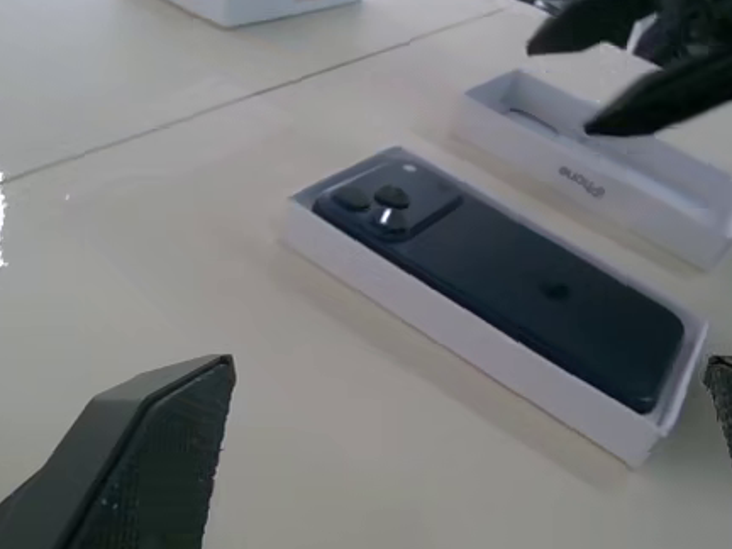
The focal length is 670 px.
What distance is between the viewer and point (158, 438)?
75mm

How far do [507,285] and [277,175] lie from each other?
4.87 inches

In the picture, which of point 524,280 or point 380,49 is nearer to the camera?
point 524,280

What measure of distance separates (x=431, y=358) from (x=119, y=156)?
0.161 m

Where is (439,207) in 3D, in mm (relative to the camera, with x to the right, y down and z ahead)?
(32, -28, 287)

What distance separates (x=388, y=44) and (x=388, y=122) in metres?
0.128

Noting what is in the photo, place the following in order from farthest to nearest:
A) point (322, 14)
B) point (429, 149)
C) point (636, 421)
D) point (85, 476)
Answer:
point (322, 14), point (429, 149), point (636, 421), point (85, 476)

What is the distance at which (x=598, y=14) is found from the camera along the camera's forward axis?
34.8 centimetres

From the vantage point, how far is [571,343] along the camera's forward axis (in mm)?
238

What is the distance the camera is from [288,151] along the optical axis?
1.108 ft

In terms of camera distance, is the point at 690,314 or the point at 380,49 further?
the point at 380,49

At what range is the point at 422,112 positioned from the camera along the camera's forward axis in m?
0.418

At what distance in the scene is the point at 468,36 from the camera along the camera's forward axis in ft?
1.857

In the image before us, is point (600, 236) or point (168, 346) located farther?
point (600, 236)

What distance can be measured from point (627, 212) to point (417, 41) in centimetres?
23.2

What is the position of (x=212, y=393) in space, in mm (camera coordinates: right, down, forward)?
(-21, 17, 94)

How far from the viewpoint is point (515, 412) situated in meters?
0.236

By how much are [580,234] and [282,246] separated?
0.547 ft

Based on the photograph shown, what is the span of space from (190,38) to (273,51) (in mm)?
50

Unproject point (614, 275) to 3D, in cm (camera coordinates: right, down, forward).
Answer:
(10.8, 0.0, 28.4)

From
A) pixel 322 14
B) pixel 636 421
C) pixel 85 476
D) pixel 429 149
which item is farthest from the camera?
pixel 322 14

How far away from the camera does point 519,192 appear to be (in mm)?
370

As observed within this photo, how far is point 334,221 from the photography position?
0.263 meters
